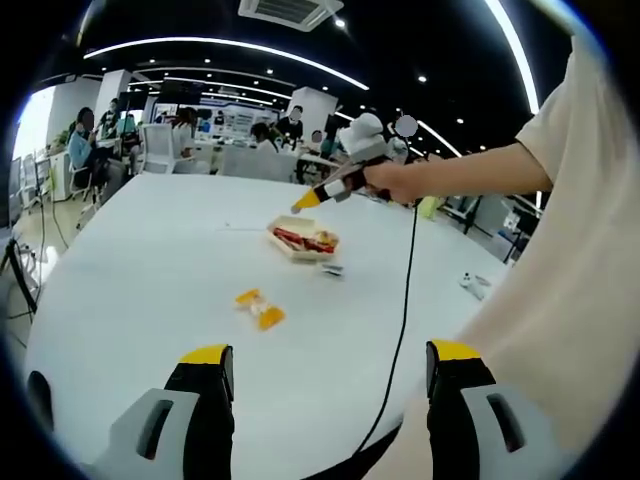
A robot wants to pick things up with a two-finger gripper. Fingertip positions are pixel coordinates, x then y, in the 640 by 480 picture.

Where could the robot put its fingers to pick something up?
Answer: [[245, 322], [272, 296]]

